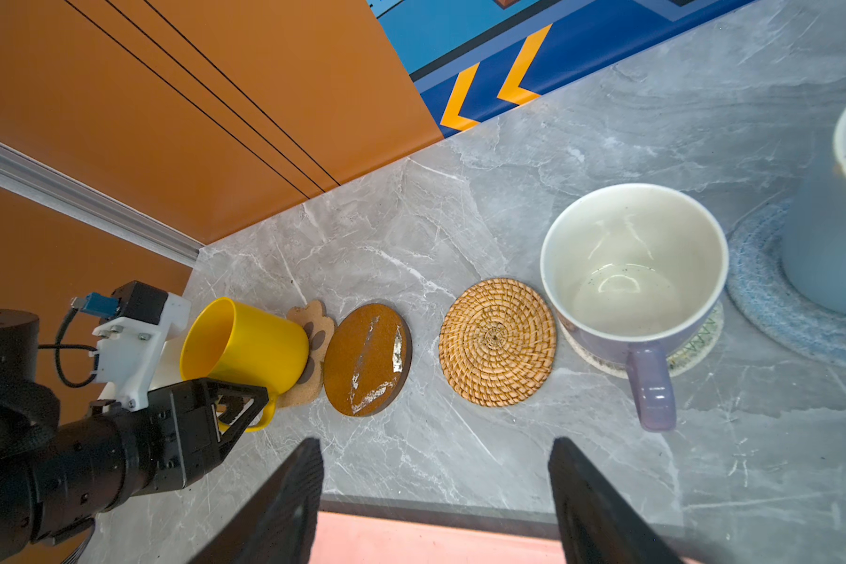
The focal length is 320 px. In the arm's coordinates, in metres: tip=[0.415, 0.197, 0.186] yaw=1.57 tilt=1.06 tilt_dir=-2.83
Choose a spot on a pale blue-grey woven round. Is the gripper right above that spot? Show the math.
Pale blue-grey woven round: at (806, 337)
Spot straight below the gripper: (552, 458)
Offset right in the picture ~ 0.157 m
Offset up in the picture ~ 0.056 m
Picture right, in the arm's axes = (cos(yaw), sin(yaw)) = (cos(1.57), sin(1.57)) = (0.001, 1.000)
Picture up, in the arm's axes = (-sin(yaw), cos(yaw)) = (-1.000, 0.001)
Move = offset right * picture right + offset up * picture up = 0.157 * (0.001, 1.000) + 0.056 * (-1.000, 0.001) = (-0.056, 0.157) m
New position = tip + move = (0.415, 0.197) + (-0.056, 0.157) = (0.359, 0.354) m
Distance to move = sqrt((-0.056)**2 + 0.157**2) = 0.167 m
Lined up (within 0.02 m)? 0.167 >= 0.02, so no
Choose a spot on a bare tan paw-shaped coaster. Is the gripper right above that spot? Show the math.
Bare tan paw-shaped coaster: at (311, 318)
Spot straight below the gripper: (552, 458)
Offset right in the picture ~ -0.267 m
Offset up in the picture ~ 0.150 m
Picture right, in the arm's axes = (cos(yaw), sin(yaw)) = (cos(1.57), sin(1.57)) = (0.001, 1.000)
Picture up, in the arm's axes = (-sin(yaw), cos(yaw)) = (-1.000, 0.001)
Move = offset right * picture right + offset up * picture up = -0.267 * (0.001, 1.000) + 0.150 * (-1.000, 0.001) = (-0.150, -0.267) m
New position = tip + move = (0.415, 0.197) + (-0.150, -0.267) = (0.265, -0.070) m
Distance to move = sqrt((-0.150)**2 + (-0.267)**2) = 0.306 m
Lined up (within 0.02 m)? 0.306 >= 0.02, so no
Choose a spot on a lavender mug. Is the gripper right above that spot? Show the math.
Lavender mug: at (634, 261)
Spot straight below the gripper: (552, 458)
Offset right in the picture ~ 0.084 m
Offset up in the picture ~ 0.117 m
Picture right, in the arm's axes = (cos(yaw), sin(yaw)) = (cos(1.57), sin(1.57)) = (0.001, 1.000)
Picture up, in the arm's axes = (-sin(yaw), cos(yaw)) = (-1.000, 0.001)
Move = offset right * picture right + offset up * picture up = 0.084 * (0.001, 1.000) + 0.117 * (-1.000, 0.001) = (-0.117, 0.084) m
New position = tip + move = (0.415, 0.197) + (-0.117, 0.084) = (0.298, 0.281) m
Distance to move = sqrt((-0.117)**2 + 0.084**2) = 0.144 m
Lined up (within 0.02 m)? 0.144 >= 0.02, so no
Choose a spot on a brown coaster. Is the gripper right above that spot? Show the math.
Brown coaster: at (499, 335)
Spot straight below the gripper: (552, 458)
Offset right in the picture ~ -0.028 m
Offset up in the picture ~ 0.089 m
Picture right, in the arm's axes = (cos(yaw), sin(yaw)) = (cos(1.57), sin(1.57)) = (0.001, 1.000)
Picture up, in the arm's axes = (-sin(yaw), cos(yaw)) = (-1.000, 0.001)
Move = offset right * picture right + offset up * picture up = -0.028 * (0.001, 1.000) + 0.089 * (-1.000, 0.001) = (-0.089, -0.028) m
New position = tip + move = (0.415, 0.197) + (-0.089, -0.028) = (0.326, 0.169) m
Distance to move = sqrt((-0.089)**2 + (-0.028)**2) = 0.093 m
Lined up (within 0.02 m)? 0.093 >= 0.02, so no
